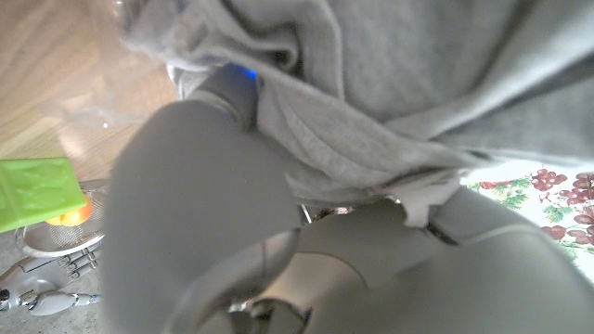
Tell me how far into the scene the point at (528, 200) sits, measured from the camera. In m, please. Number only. 0.679
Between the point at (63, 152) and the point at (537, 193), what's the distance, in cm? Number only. 111.5
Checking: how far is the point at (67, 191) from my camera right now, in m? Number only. 0.211
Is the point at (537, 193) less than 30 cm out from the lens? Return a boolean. false
